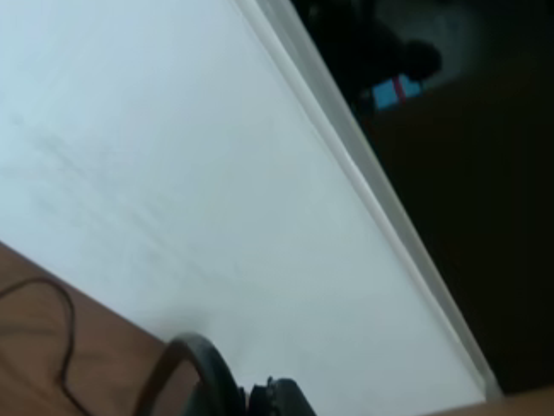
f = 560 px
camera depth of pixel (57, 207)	21.2in
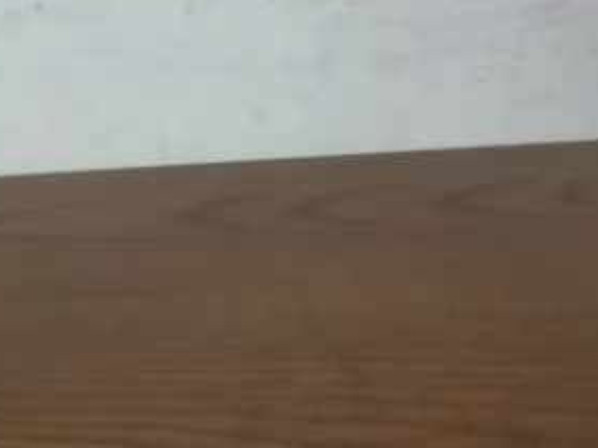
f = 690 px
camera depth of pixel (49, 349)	15.0in
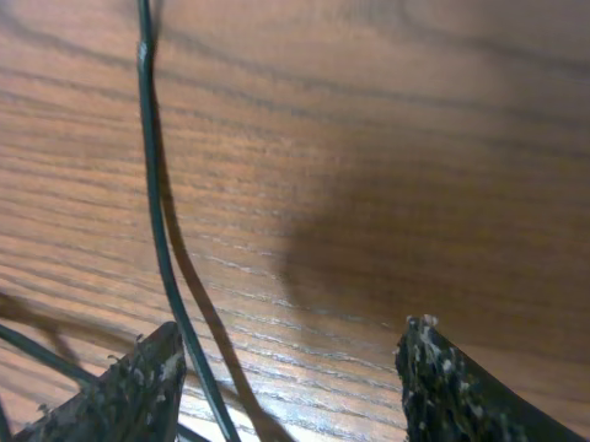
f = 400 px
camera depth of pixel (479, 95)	5.6in
